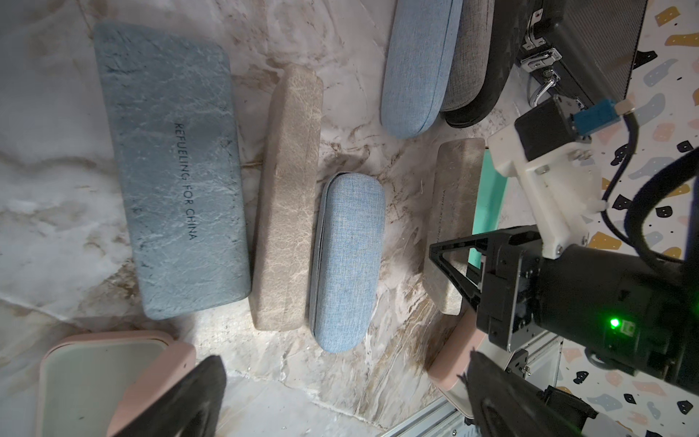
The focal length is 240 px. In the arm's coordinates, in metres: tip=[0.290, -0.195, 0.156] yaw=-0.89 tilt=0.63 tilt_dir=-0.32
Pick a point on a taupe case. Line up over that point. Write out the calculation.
Taupe case: at (287, 197)
Going straight down, the gripper lands at: (283, 294)
Gap right in the picture ≈ 0.005 m
Gap up in the picture ≈ 0.059 m
Picture right, in the arm's axes = (cos(yaw), sin(yaw)) = (cos(-0.89), sin(-0.89)) = (0.629, -0.777)
Picture up, in the arm's axes = (-sin(yaw), cos(yaw)) = (0.777, 0.629)
Move = gap right * picture right + gap up * picture up = 0.005 * (0.629, -0.777) + 0.059 * (0.777, 0.629) = (0.049, 0.033) m
New position = tip + move = (0.290, -0.195) + (0.049, 0.033) = (0.339, -0.162) m
Length of the move = sqrt(0.049^2 + 0.033^2) = 0.059 m
Lined up to begin with (within 0.02 m)? 0.059 >= 0.02, so no
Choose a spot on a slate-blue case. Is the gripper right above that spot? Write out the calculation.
Slate-blue case: at (170, 170)
Going straight down, the gripper lands at: (283, 294)
Gap right in the picture ≈ -0.055 m
Gap up in the picture ≈ 0.075 m
Picture right, in the arm's axes = (cos(yaw), sin(yaw)) = (cos(-0.89), sin(-0.89)) = (0.629, -0.777)
Picture up, in the arm's axes = (-sin(yaw), cos(yaw)) = (0.777, 0.629)
Move = gap right * picture right + gap up * picture up = -0.055 * (0.629, -0.777) + 0.075 * (0.777, 0.629) = (0.024, 0.090) m
New position = tip + move = (0.290, -0.195) + (0.024, 0.090) = (0.314, -0.105) m
Length of the move = sqrt(0.024^2 + 0.090^2) = 0.093 m
Lined up (within 0.02 m)? 0.093 >= 0.02, so no
